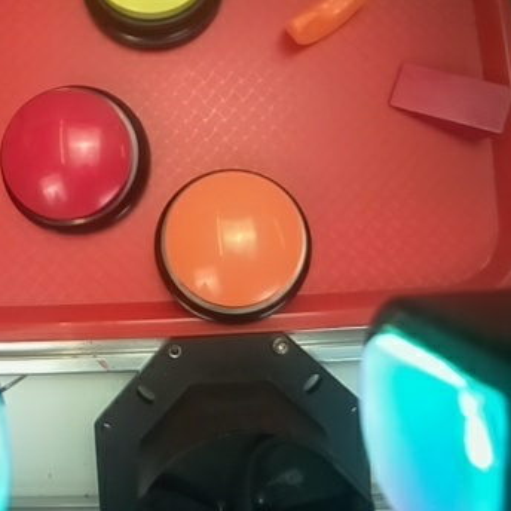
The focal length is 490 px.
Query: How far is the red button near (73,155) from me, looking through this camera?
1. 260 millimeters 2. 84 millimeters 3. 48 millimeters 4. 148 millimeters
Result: 1
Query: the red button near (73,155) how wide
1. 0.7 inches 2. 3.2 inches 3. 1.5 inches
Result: 2
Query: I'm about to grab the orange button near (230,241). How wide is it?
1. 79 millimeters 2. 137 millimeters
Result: 1
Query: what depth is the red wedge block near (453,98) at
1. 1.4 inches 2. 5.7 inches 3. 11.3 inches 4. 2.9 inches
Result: 3
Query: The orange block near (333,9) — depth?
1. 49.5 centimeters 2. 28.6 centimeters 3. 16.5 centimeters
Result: 2
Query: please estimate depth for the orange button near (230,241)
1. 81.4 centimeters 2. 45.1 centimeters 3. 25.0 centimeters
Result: 3
